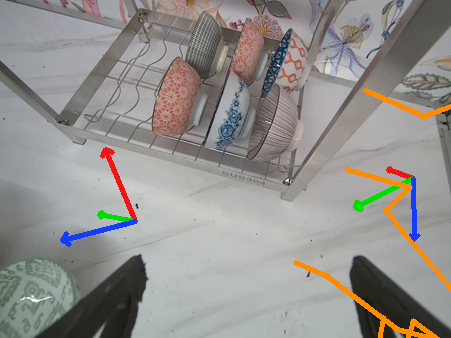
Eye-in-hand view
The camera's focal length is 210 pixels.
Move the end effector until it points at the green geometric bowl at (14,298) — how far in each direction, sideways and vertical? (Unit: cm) 28.0 centimetres left, then 18.2 centimetres down
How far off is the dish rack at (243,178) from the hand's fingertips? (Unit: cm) 21.8 centimetres
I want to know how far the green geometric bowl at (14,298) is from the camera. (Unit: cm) 25.6 centimetres
